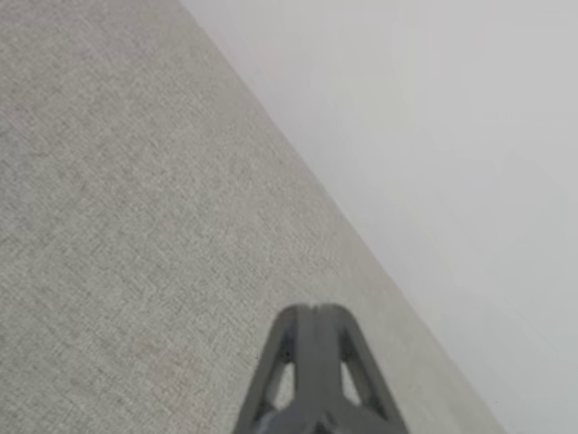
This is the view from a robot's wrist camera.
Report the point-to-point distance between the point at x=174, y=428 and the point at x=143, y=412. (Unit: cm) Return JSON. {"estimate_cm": 1.4}
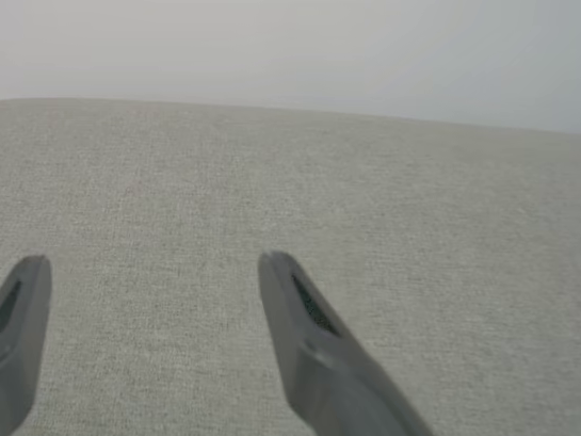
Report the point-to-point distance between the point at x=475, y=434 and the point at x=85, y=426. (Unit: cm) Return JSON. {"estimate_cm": 15.8}
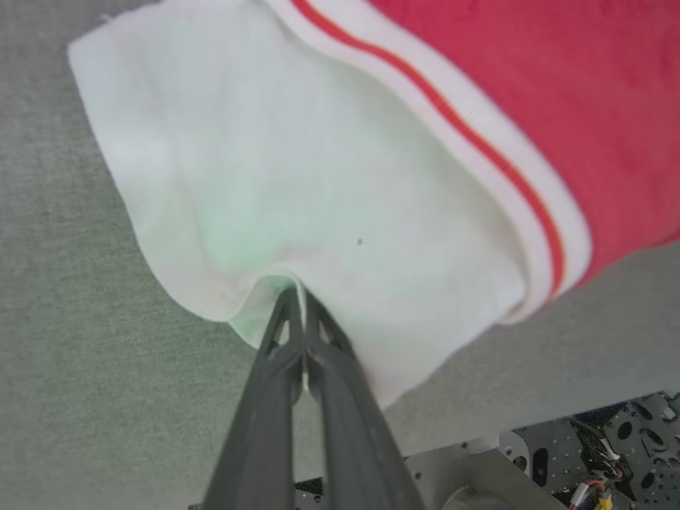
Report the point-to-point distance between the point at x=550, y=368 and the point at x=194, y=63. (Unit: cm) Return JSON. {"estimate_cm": 18.7}
